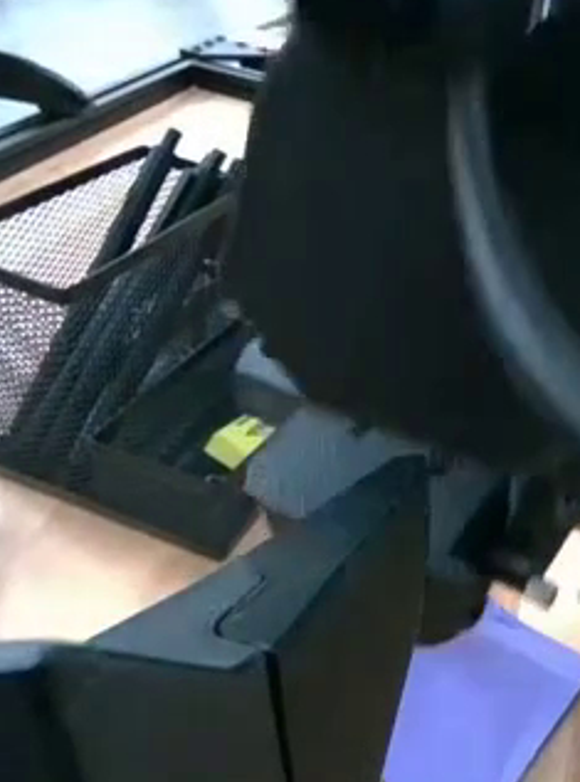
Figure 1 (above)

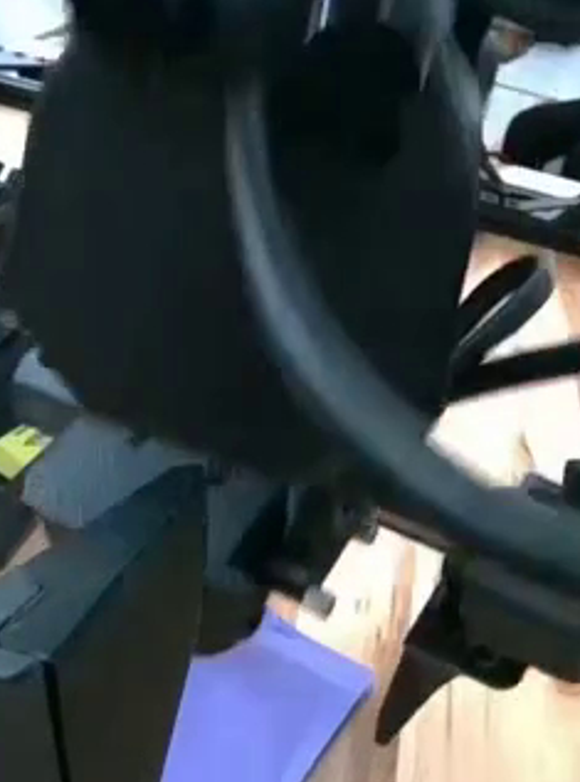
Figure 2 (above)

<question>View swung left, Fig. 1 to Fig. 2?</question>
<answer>No.</answer>
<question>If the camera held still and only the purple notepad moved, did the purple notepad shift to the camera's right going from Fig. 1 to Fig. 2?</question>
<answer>No.</answer>
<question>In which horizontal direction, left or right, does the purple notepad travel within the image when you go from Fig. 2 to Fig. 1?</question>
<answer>Right.</answer>
